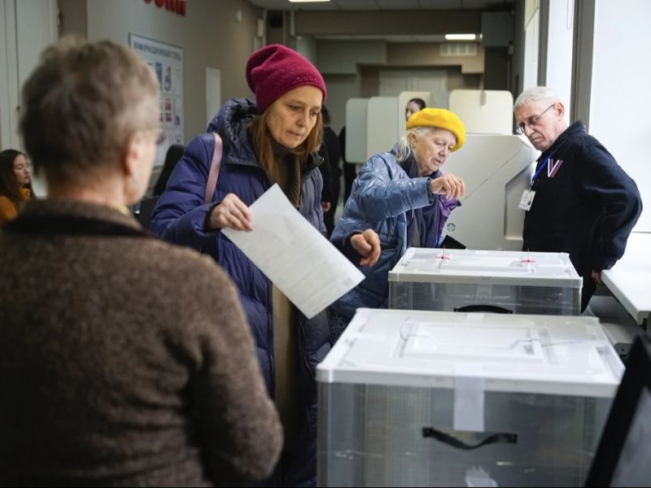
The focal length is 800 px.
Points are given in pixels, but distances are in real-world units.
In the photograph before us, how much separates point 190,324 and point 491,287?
4.10 feet

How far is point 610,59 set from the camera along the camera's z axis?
393 centimetres

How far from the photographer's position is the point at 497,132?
628 centimetres

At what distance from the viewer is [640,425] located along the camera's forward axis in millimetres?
1042

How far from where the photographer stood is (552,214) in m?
3.08

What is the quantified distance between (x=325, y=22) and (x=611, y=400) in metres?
10.3

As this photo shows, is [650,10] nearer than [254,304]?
No

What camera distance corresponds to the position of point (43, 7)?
5.35 metres

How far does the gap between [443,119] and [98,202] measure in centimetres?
196

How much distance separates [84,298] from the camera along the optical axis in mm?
900

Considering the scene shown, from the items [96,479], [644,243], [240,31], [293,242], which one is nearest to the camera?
[96,479]

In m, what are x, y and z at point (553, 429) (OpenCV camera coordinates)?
(0.35, 0.29, 1.25)

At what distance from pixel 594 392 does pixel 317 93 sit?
1021 millimetres

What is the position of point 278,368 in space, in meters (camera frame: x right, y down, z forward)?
(-0.11, 0.29, 1.89)

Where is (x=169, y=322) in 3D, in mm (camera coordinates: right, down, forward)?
(-176, 89, 905)

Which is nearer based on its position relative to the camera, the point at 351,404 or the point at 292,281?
the point at 351,404

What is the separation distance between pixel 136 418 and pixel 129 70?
0.41m

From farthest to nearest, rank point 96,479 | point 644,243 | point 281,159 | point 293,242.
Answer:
point 644,243
point 281,159
point 293,242
point 96,479

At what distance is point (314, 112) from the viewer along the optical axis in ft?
6.33

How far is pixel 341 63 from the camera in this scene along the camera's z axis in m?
14.7

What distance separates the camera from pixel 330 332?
96.6 inches

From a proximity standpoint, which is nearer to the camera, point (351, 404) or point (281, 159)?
point (351, 404)

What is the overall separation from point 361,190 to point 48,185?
158cm
